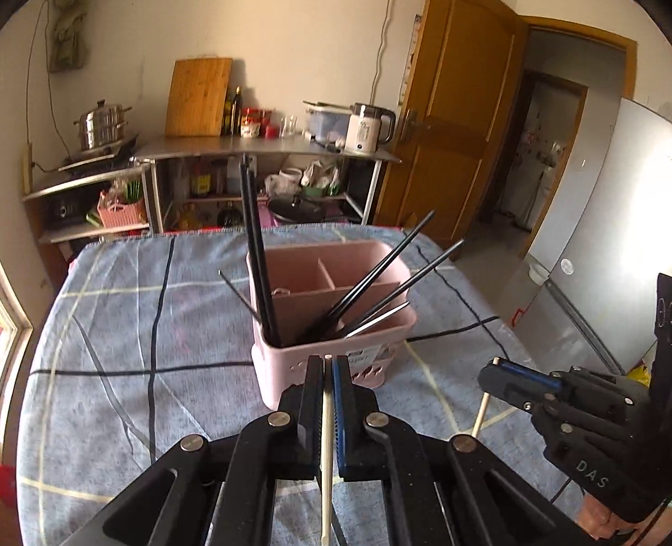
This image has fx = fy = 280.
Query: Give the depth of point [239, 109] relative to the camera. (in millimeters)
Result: ~1221 mm.
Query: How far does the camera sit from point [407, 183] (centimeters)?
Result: ~148.4 cm.
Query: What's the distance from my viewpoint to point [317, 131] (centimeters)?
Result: ~130.9 cm.
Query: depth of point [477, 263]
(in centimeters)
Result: ~214.6 cm.
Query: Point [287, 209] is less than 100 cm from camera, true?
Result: No.
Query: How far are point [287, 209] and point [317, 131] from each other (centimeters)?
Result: ~44.2 cm.
